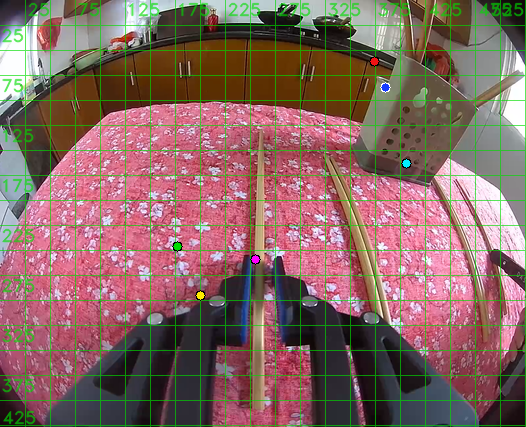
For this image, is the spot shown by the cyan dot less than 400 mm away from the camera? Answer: Yes.
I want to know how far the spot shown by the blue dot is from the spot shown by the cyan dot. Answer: 95 mm.
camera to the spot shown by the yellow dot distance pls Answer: 113 mm.
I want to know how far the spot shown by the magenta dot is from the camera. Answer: 130 mm.
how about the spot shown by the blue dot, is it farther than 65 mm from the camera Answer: Yes.
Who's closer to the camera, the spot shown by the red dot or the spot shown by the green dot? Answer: The spot shown by the green dot.
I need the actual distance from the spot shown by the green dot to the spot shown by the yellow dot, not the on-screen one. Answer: 39 mm.
